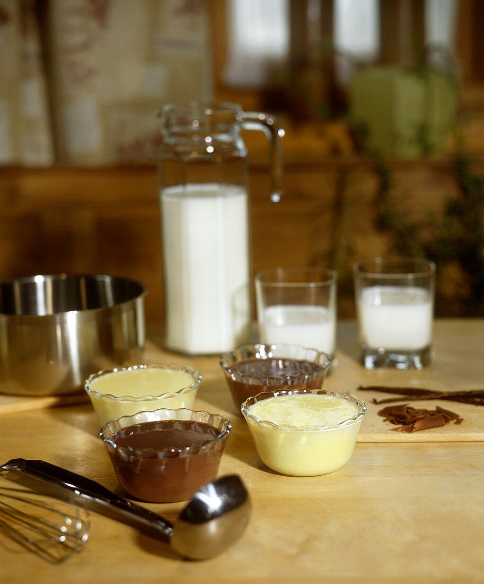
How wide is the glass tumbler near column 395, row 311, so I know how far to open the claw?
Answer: It's about 7.8 cm across.
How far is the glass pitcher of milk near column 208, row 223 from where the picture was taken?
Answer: It's roughly 116.6 cm from the lens.
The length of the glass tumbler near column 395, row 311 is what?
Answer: That's around 11.4 cm.
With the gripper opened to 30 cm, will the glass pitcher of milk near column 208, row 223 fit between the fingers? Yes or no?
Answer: Yes.
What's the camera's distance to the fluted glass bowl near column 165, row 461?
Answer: Around 85.0 cm.
